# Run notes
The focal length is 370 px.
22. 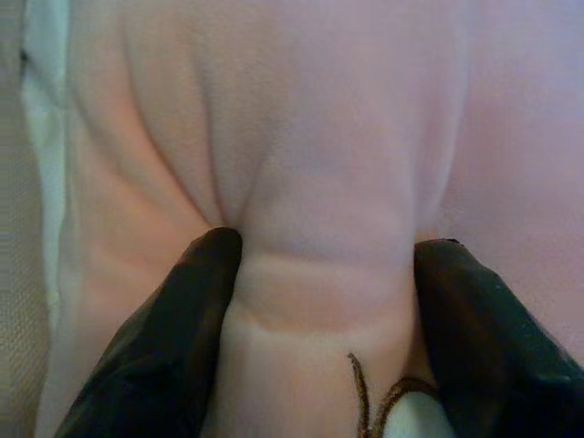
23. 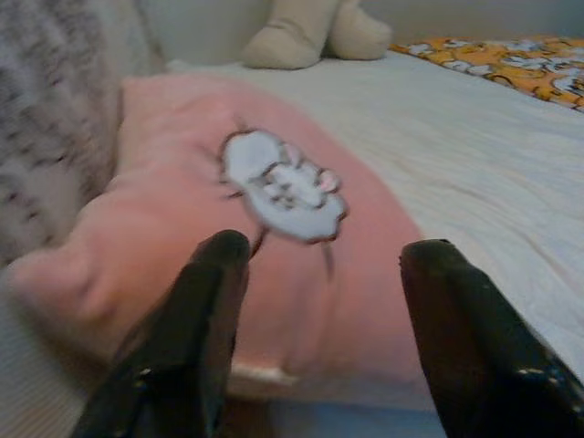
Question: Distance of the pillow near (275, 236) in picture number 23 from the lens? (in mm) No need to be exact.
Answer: about 185 millimetres

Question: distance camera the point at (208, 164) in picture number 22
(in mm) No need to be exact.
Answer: about 94 millimetres

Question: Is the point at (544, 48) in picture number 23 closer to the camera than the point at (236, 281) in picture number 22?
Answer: nope

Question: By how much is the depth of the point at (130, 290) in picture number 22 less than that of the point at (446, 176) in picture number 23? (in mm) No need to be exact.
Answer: 458 millimetres

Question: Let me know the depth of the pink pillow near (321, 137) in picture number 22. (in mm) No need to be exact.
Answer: about 76 millimetres

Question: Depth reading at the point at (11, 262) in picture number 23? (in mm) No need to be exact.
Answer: about 148 millimetres

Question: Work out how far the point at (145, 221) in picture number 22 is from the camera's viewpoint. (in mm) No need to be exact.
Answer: about 101 millimetres

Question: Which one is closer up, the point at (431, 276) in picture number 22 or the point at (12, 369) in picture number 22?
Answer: the point at (431, 276) in picture number 22

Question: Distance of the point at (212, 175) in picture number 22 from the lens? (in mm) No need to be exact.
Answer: about 95 millimetres

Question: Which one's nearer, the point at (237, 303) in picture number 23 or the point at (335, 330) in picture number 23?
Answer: the point at (237, 303) in picture number 23

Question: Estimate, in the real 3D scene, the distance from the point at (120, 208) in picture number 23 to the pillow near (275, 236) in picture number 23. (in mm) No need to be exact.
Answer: about 72 millimetres

